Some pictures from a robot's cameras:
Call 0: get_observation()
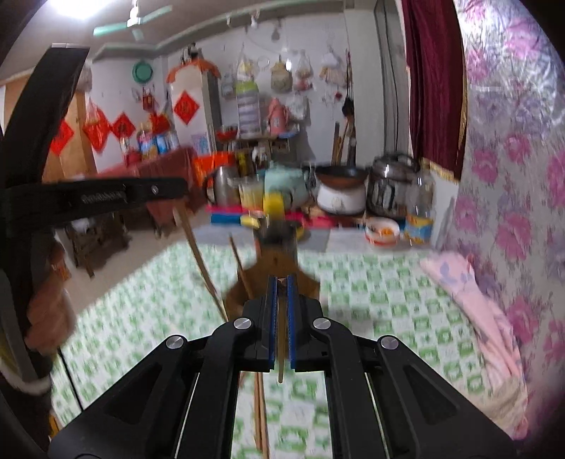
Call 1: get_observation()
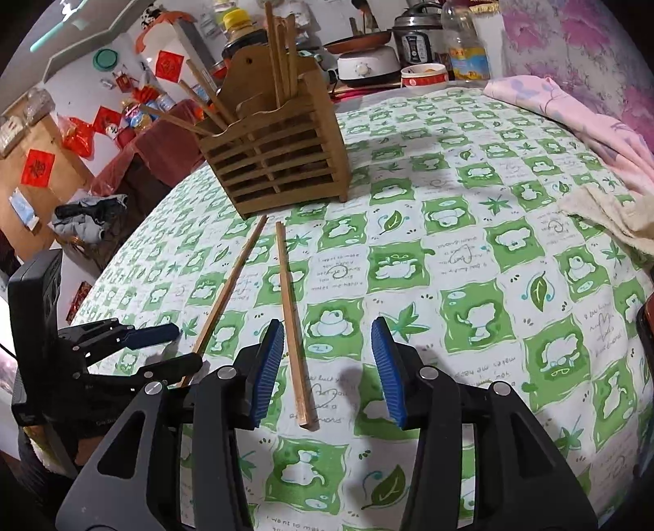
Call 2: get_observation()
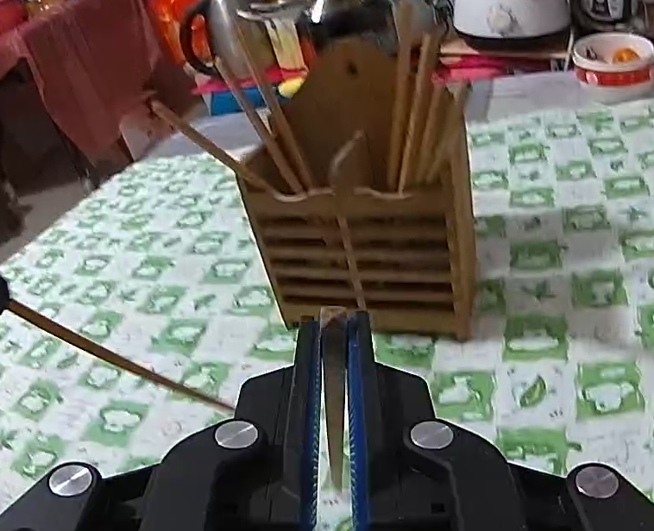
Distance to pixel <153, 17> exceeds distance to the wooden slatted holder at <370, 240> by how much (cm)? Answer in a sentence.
I'd say 172.7 cm.

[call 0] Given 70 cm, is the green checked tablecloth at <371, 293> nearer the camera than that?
yep

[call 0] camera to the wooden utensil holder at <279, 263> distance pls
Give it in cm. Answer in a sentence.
The depth is 33.4 cm.

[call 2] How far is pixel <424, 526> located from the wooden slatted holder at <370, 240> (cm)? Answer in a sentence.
It's about 27.6 cm.

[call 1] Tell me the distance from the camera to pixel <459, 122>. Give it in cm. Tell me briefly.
About 30.8 cm from the camera.

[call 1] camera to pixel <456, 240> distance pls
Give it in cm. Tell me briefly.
Roughly 16.9 cm from the viewpoint.

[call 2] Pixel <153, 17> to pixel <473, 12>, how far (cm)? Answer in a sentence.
That's roughly 172.1 cm.

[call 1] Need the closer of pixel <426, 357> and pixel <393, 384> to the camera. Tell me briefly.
Pixel <393, 384>, it seems.

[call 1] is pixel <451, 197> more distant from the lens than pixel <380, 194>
nope

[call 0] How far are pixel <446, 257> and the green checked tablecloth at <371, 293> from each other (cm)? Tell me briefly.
roughly 25.2 cm

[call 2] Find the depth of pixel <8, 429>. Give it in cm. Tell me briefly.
Looks like 36.3 cm.

